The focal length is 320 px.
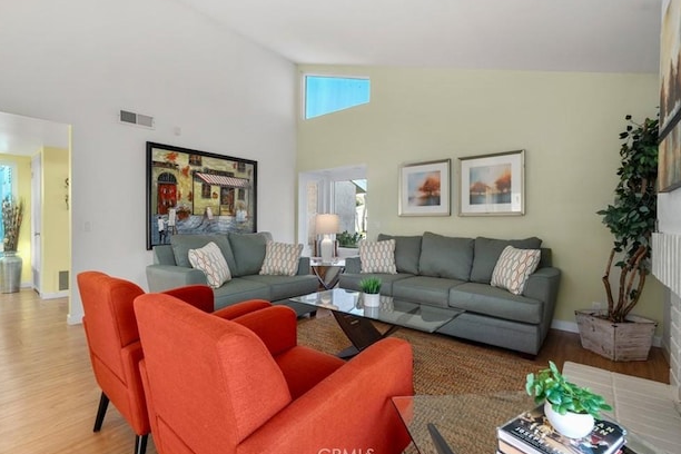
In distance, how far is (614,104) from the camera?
3242 millimetres

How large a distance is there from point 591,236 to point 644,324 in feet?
3.19

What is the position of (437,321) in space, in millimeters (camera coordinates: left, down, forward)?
(-681, 659, 2291)

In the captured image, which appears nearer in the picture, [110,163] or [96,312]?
[96,312]

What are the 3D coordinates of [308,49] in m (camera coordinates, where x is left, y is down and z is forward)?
(0.49, -2.72, 4.98)

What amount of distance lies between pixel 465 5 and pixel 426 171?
6.95 ft

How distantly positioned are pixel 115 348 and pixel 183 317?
830 mm

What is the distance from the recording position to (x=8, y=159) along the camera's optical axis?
506 centimetres

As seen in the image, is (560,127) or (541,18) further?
(560,127)

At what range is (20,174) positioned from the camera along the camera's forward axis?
17.0 ft

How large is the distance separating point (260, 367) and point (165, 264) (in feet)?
10.6

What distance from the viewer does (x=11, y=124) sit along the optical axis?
10.6 ft

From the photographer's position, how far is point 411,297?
341 cm

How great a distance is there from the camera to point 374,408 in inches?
42.4

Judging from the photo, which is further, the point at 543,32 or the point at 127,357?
the point at 543,32

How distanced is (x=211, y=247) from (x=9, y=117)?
2.25 m

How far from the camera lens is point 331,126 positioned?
5536 millimetres

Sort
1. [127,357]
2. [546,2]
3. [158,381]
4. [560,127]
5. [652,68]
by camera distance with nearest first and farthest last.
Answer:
[158,381], [127,357], [546,2], [652,68], [560,127]

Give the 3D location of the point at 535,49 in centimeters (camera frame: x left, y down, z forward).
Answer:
(-179, -163, 302)

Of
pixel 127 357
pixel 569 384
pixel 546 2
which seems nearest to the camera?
pixel 569 384

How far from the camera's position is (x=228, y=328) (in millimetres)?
816

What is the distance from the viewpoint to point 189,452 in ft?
3.29

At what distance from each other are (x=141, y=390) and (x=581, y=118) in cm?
430
